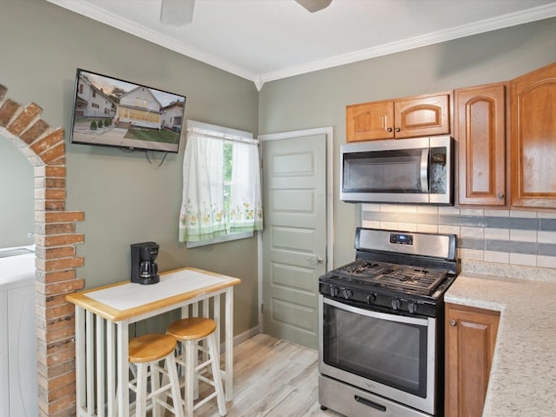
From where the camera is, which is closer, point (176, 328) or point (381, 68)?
point (176, 328)

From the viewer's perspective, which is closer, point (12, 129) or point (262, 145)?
point (12, 129)

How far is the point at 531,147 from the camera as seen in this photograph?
181 centimetres

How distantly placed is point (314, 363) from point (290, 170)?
1755mm

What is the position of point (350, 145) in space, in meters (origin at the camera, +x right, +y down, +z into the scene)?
(0.53, -0.46, 2.45)

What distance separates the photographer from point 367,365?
6.80 ft

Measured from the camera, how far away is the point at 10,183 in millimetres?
3450

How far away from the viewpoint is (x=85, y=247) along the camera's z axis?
2201 millimetres

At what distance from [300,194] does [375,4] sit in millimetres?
1640

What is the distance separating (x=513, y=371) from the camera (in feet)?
3.29

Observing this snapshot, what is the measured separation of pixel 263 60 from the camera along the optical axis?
9.89ft

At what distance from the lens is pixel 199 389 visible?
262cm

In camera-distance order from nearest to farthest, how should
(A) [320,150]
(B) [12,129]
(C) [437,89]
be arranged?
(B) [12,129] < (C) [437,89] < (A) [320,150]

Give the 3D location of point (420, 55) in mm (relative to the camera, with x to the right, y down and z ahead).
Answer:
(1087, -1167, 2533)

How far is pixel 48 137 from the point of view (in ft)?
6.63

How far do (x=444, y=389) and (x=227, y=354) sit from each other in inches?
54.8

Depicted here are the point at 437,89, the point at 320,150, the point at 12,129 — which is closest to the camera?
the point at 12,129

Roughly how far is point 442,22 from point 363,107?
0.76 m

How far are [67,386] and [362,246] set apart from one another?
218 centimetres

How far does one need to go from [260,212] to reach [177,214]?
88 cm

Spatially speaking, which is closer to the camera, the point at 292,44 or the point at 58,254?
the point at 58,254

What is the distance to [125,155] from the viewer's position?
240 cm

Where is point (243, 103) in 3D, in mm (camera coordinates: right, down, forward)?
(-330, -1028, 3311)
